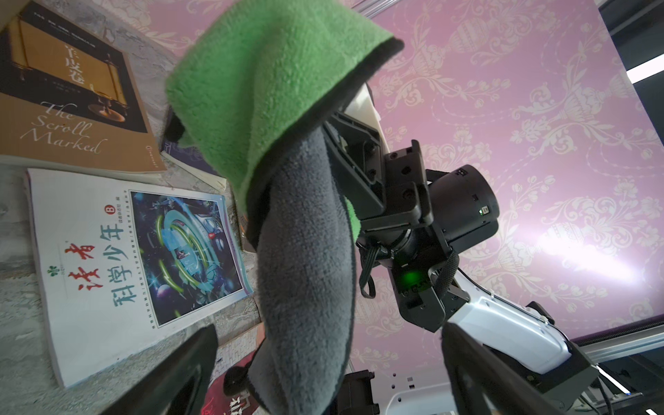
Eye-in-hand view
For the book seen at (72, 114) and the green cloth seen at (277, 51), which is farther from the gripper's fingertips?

The book.

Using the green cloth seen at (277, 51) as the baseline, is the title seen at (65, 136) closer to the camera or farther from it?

Farther.

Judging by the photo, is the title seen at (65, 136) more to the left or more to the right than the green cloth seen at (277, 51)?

Left.

